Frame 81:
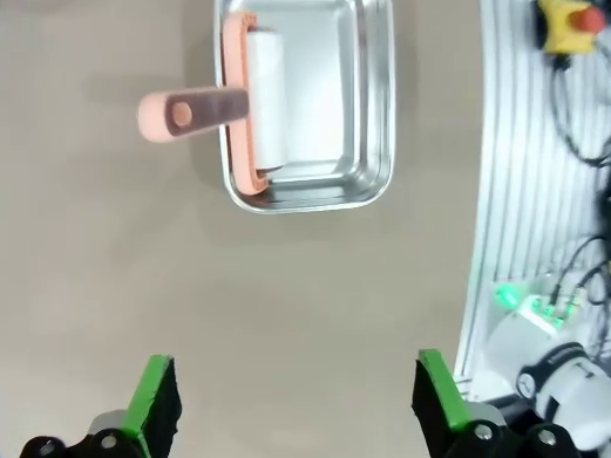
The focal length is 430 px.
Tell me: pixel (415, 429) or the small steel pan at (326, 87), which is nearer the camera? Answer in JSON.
{"value": "small steel pan at (326, 87)"}

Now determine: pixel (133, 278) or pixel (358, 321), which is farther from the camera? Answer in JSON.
{"value": "pixel (358, 321)"}

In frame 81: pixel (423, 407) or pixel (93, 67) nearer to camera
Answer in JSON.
{"value": "pixel (423, 407)"}

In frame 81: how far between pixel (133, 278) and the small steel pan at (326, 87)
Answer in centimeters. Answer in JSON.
{"value_cm": 23.9}

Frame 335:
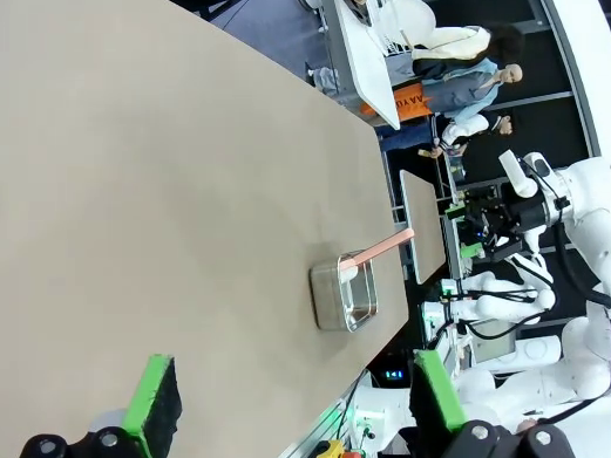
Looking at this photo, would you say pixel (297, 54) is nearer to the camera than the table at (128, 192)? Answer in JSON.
{"value": false}

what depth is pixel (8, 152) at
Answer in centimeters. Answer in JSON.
{"value_cm": 25.8}

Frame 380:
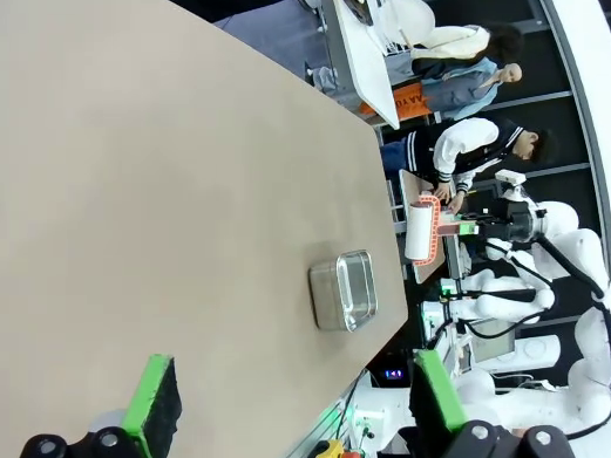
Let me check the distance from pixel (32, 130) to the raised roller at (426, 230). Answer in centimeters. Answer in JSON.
{"value_cm": 65.3}

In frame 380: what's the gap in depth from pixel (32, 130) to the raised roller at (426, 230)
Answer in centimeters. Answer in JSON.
{"value_cm": 48.2}

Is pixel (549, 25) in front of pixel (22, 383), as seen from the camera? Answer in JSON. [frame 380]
{"value": false}

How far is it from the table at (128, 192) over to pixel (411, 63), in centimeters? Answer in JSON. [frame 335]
{"value_cm": 304.9}

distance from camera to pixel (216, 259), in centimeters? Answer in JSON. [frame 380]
{"value_cm": 47.1}

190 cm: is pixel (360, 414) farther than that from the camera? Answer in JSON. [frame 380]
{"value": false}

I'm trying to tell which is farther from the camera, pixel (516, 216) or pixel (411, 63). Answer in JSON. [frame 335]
{"value": "pixel (411, 63)"}

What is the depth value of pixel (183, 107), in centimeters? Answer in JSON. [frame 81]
{"value_cm": 19.1}

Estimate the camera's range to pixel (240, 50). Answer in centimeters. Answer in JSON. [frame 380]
{"value_cm": 60.6}

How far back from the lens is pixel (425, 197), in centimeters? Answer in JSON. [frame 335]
{"value_cm": 263.1}

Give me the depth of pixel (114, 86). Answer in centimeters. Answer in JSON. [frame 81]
{"value_cm": 31.0}

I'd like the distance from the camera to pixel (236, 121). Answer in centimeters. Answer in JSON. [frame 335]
{"value_cm": 55.8}

